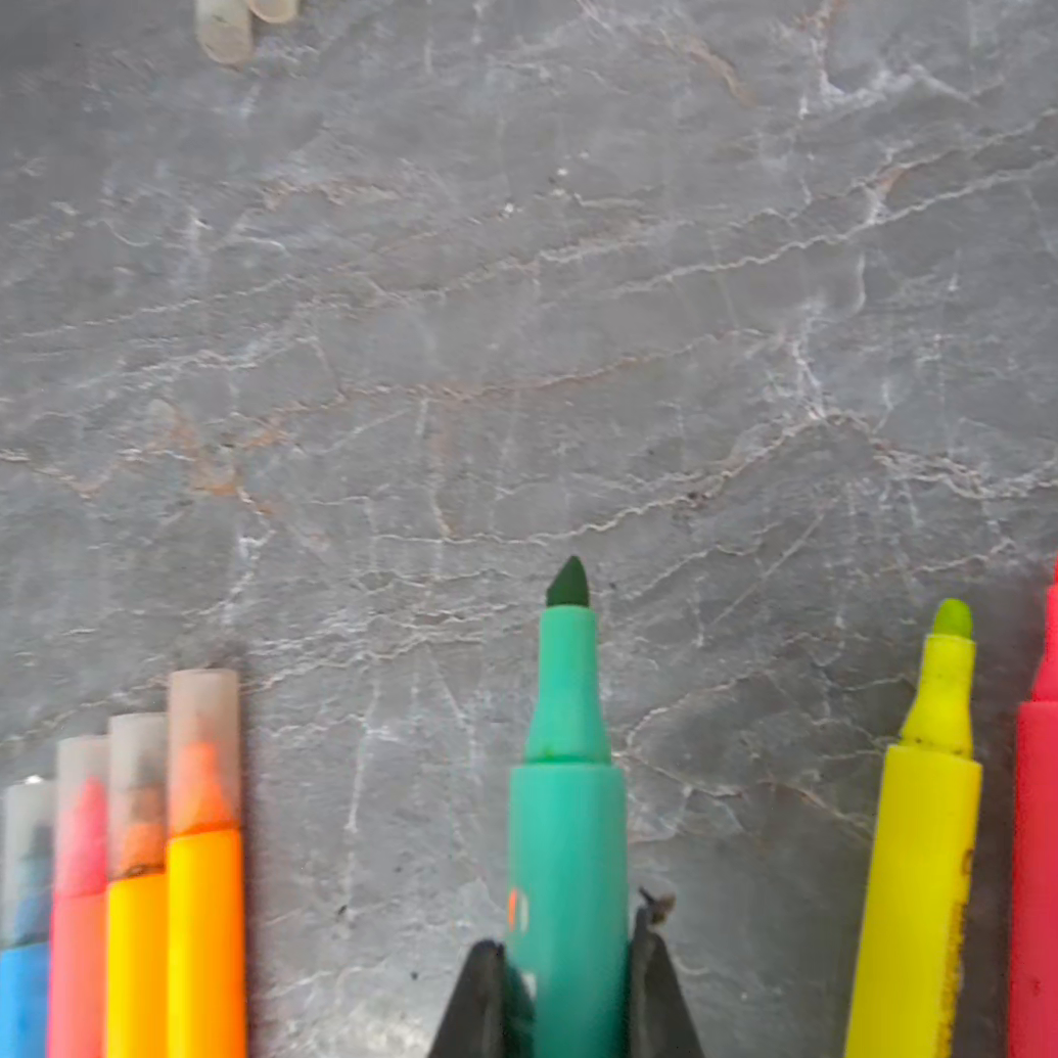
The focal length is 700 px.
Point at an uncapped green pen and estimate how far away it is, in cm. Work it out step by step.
Location: (566, 744)
Endpoints: (510, 891), (627, 891)
Size in pixels = 627 - 510 = 117 px
Physical size ≈ 1.4 cm
Depth = focal length * physical size / size in pixels = 700 * 1.4 / 117 = 8.4 cm
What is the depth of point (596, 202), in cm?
17.3
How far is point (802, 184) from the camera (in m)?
0.158
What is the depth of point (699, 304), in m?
0.160
